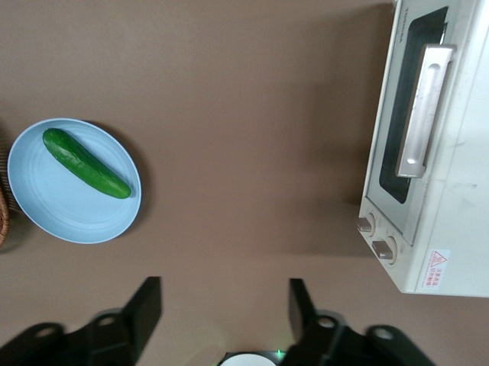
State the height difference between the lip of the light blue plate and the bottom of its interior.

About 2 centimetres.

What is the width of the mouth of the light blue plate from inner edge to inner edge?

About 21 centimetres.

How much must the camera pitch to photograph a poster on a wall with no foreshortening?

About 71°.

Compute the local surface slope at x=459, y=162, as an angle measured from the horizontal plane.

About 3°.

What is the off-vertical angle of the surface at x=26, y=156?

About 63°.

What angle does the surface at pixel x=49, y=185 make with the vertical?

About 86°.

